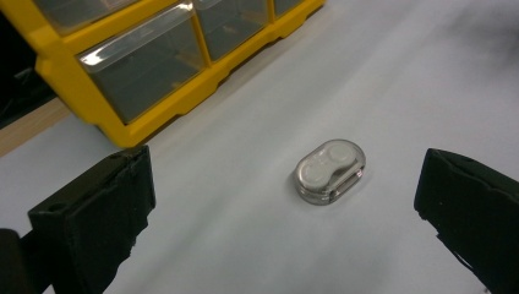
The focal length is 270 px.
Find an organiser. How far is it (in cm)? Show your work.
Location: (141, 64)
Edges: (102, 90), (193, 29)
Size in pixels = sqrt((193 - 102)**2 + (90 - 29)**2) = 110 px
Real size ~ 10.8 cm
Distance = focal length * real size / size in pixels = 270 * 10.8 / 110 = 26.5 cm
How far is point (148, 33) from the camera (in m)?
0.23
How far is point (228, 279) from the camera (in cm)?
18.9
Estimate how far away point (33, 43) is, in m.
0.18
